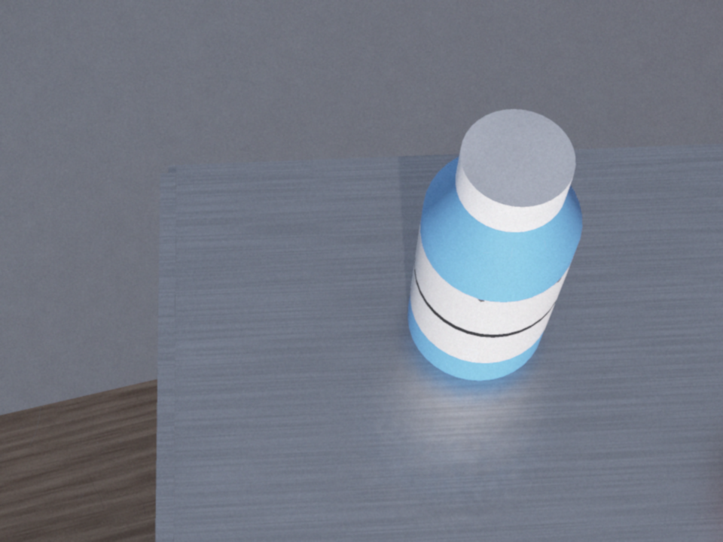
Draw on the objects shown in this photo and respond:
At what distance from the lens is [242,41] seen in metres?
1.813

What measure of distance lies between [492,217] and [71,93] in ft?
5.033

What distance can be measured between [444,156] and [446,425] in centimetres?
10.1

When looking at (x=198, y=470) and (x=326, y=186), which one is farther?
(x=326, y=186)

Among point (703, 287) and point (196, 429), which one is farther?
point (703, 287)

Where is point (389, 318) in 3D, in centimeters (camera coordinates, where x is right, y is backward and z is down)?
(0.9, -40.3, 1.6)

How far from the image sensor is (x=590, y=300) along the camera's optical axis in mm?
408

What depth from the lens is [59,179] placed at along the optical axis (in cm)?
169.6

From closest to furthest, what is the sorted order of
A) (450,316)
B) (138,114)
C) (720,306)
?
(450,316), (720,306), (138,114)

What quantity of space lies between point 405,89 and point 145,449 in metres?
1.105

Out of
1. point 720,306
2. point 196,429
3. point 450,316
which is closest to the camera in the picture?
point 450,316

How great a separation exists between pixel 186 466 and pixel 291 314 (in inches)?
2.40

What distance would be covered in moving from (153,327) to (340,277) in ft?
4.003

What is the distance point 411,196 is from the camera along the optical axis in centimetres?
42.5

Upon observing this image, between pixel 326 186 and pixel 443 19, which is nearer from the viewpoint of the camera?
pixel 326 186

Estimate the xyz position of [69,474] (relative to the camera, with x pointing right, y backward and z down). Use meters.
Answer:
(-0.180, -0.753, 0.126)

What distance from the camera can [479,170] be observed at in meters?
0.314

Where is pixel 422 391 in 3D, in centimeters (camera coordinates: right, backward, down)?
(2.0, -39.2, 3.9)

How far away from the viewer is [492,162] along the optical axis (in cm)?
31.5

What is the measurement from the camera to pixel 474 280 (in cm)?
33.3

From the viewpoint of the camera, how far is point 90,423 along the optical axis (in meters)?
0.768

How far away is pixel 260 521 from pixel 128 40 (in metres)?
1.529

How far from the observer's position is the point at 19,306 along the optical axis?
5.273 ft
